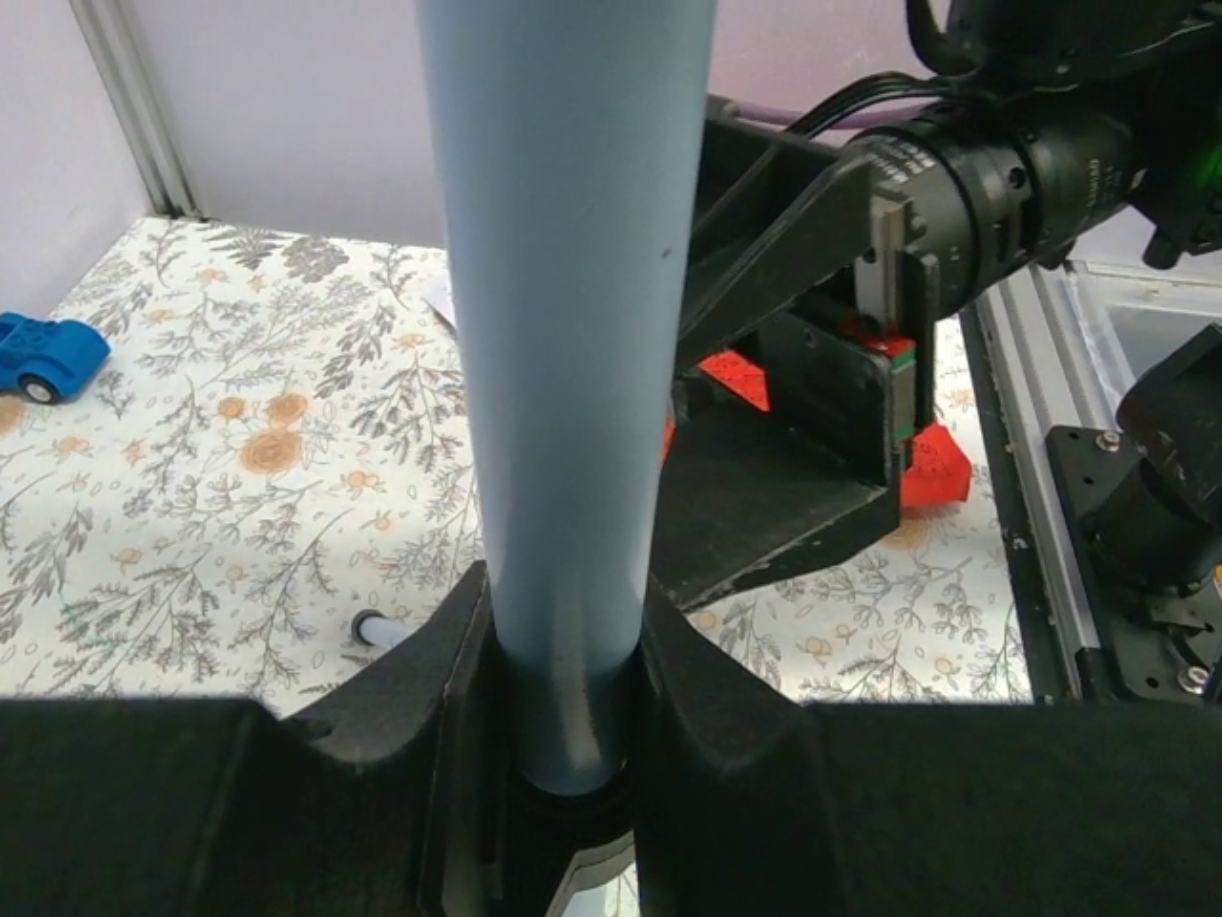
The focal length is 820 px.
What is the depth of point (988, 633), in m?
0.458
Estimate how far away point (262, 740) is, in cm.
3.9
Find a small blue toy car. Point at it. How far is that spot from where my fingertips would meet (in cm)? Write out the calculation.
Where the fingertips would meet: pixel (566, 570), depth ≈ 14.9 cm
Small blue toy car: pixel (37, 358), depth ≈ 55.7 cm
Ahead = object depth - fingertip depth = 55.7 - 14.9 = 40.8 cm
Right of the fingertips ≈ -36.9 cm
Down from the fingertips ≈ -9.3 cm
Total distance = sqrt(ahead^2 + right^2 + down^2) = sqrt(40.8^2 + (-36.9)^2 + (-9.3)^2) = 55.8 cm
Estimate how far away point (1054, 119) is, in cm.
21.9
